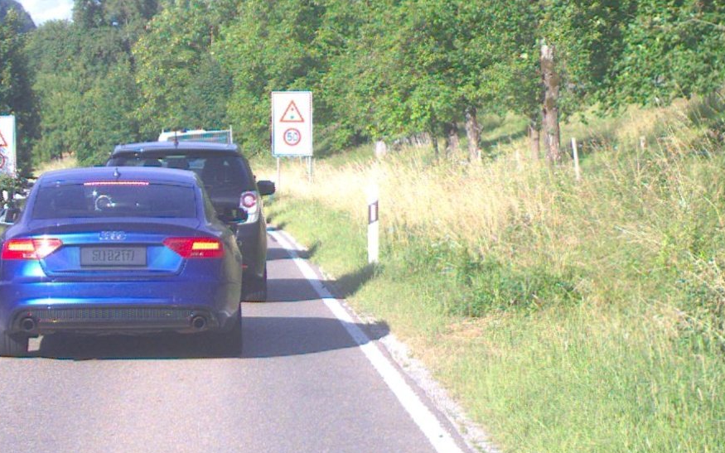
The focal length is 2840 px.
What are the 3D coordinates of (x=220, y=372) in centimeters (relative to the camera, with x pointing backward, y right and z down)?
(-1912, -95, 98)

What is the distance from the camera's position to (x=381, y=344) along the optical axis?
21.8 meters

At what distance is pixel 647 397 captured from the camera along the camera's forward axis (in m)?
14.5

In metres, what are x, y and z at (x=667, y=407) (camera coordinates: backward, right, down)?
(-14.28, 1.53, 0.90)

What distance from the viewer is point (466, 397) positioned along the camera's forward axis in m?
17.7

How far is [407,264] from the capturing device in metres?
30.5

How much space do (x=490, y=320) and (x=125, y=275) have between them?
449 centimetres

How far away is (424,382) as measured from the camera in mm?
18578

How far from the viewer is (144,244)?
19.7m

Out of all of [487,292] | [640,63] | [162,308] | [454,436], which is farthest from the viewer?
[640,63]

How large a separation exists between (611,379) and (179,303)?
4729mm

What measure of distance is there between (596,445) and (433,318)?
10975 mm

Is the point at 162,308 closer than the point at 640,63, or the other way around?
the point at 162,308

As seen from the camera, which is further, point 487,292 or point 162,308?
point 487,292

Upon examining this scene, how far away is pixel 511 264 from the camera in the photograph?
27.2 metres

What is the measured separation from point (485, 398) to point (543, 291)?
7.78 meters

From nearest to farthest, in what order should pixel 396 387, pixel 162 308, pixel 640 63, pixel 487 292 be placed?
pixel 396 387 < pixel 162 308 < pixel 487 292 < pixel 640 63

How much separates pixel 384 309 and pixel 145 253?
295 inches

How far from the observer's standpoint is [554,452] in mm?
13662

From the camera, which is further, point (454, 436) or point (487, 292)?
point (487, 292)

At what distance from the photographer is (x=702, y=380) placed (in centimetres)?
1458

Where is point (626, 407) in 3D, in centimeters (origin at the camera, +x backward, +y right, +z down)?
(-1473, 137, 93)

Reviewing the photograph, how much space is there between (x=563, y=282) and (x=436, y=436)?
975 centimetres
